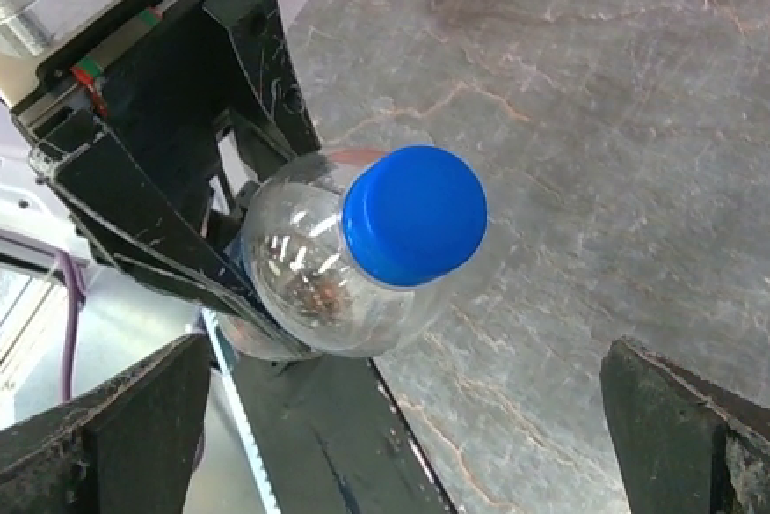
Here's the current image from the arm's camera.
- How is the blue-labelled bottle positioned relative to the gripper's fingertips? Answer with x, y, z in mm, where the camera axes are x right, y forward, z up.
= [-10, 3, 24]
